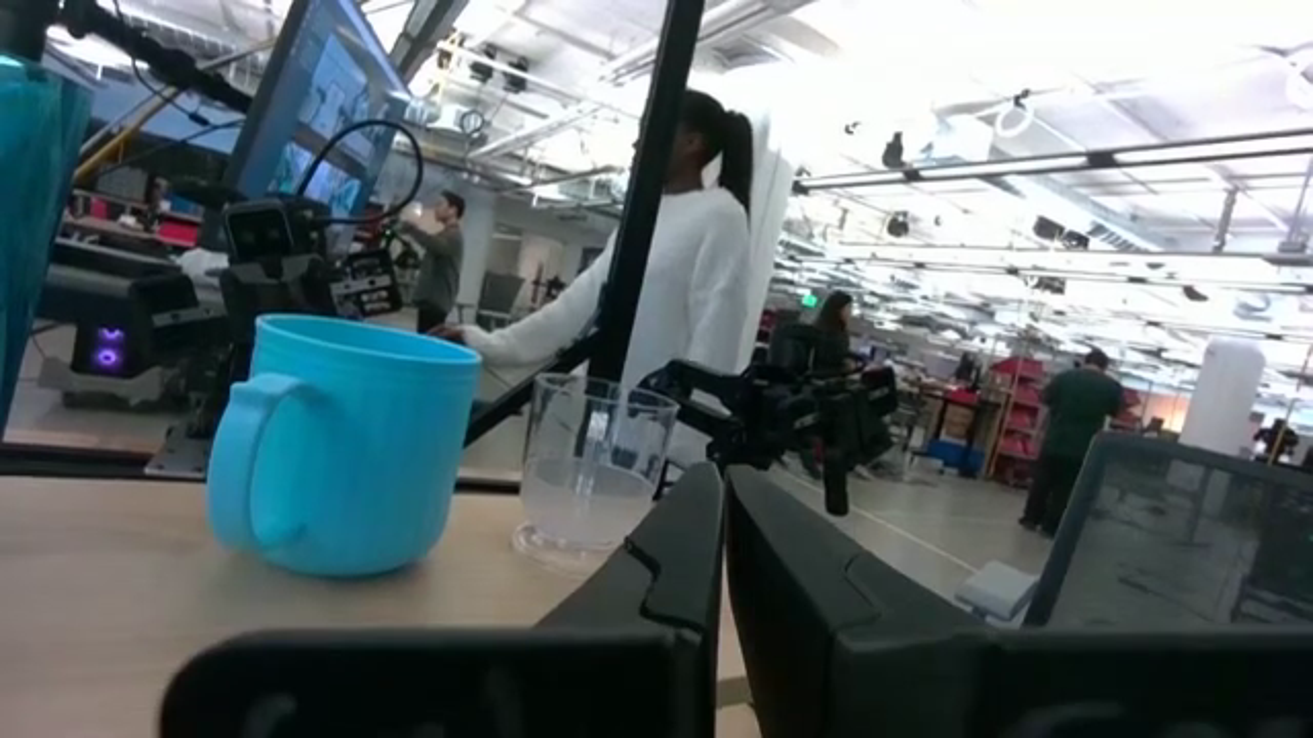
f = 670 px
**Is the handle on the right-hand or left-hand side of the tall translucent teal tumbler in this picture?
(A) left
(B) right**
B

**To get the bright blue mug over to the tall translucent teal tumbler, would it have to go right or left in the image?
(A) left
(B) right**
A

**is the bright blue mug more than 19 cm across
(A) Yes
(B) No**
B

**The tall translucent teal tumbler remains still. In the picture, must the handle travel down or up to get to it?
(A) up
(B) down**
A

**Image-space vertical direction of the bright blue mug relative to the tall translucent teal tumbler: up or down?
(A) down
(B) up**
A

